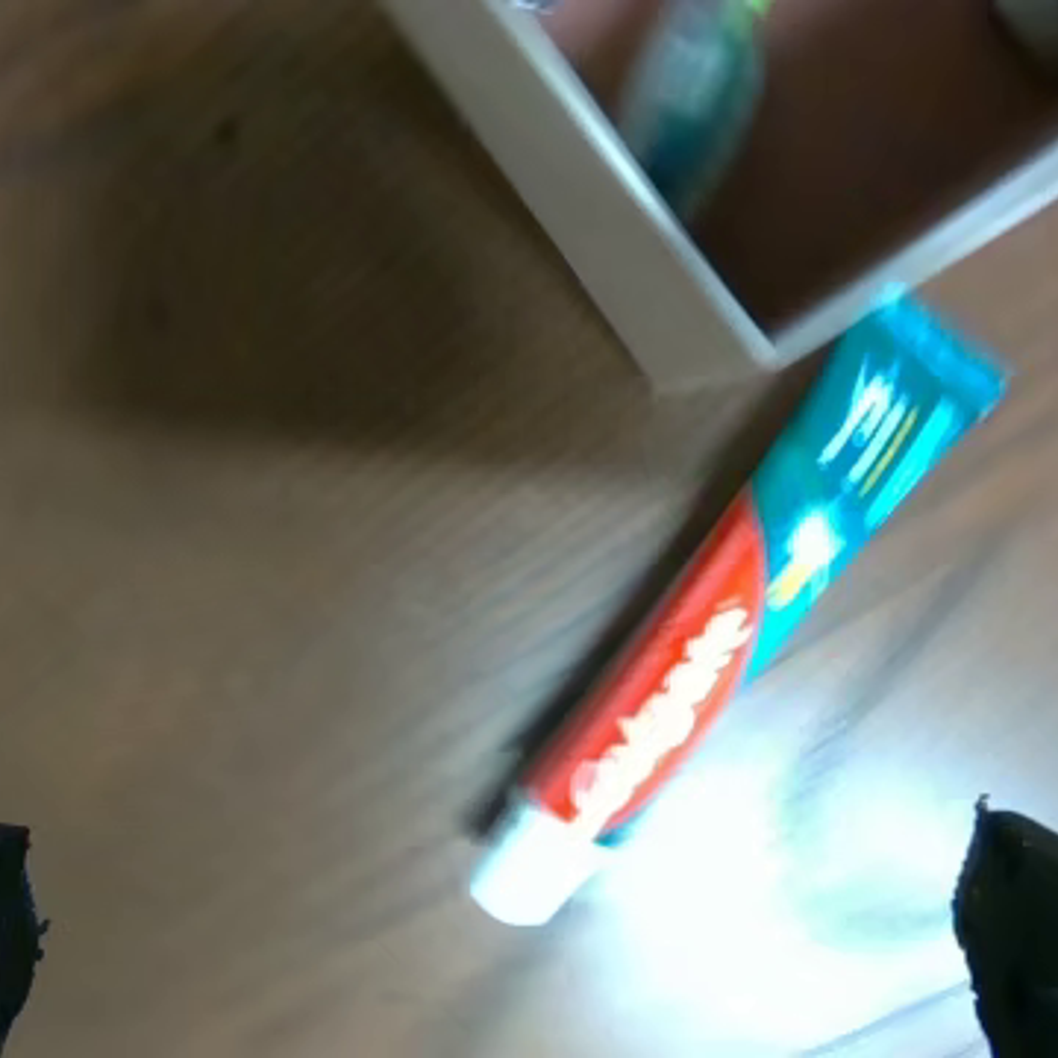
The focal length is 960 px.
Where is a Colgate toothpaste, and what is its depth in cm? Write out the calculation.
Position in the image: (912, 383)
Edge pixels: (473, 892), (950, 333)
Size in the image = sqrt((950 - 473)**2 + (892 - 333)**2) = 735 px
True size ~ 14.6 cm
Distance = focal length * true size / size in the image = 960 * 14.6 / 735 = 19.1 cm
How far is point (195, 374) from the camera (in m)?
0.201
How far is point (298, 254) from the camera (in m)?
0.197
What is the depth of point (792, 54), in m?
0.186
